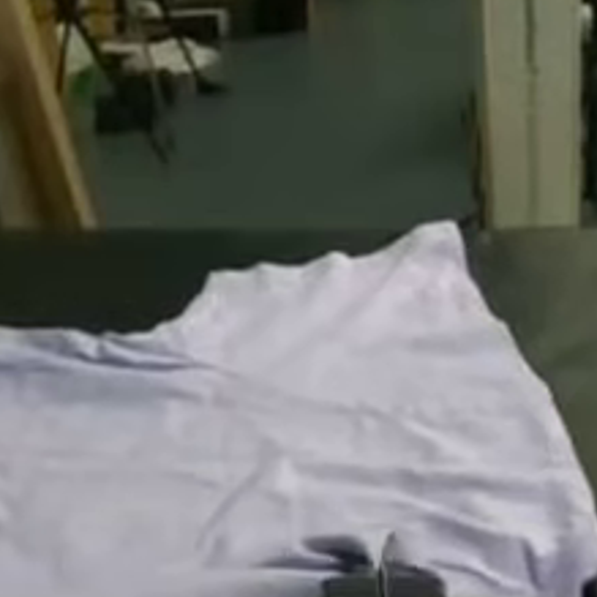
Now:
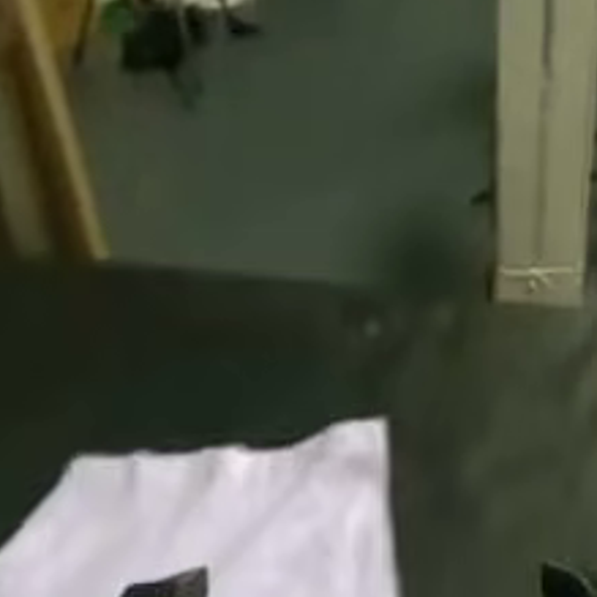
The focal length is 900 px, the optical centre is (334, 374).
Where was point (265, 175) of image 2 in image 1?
[247, 220]
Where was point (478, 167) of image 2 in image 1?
[461, 194]
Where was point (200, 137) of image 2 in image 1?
[179, 189]
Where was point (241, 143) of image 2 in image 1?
[220, 192]
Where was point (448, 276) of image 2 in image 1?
hidden
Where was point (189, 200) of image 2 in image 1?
hidden
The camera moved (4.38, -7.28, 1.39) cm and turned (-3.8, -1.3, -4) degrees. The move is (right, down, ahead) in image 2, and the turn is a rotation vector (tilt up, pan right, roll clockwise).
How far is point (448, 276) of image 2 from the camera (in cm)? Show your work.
In image 1: hidden, so can't triangulate
Depth ≈ 214.3 cm
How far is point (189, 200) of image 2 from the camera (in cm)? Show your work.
In image 1: hidden, so can't triangulate
Depth ≈ 261.9 cm
